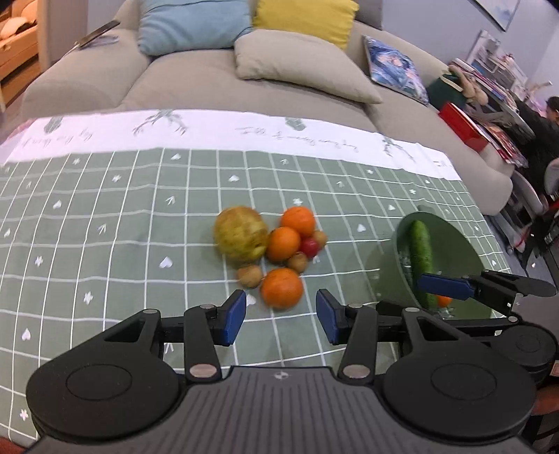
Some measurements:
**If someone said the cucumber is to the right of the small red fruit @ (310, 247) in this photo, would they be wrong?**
no

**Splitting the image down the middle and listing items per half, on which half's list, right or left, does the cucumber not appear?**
left

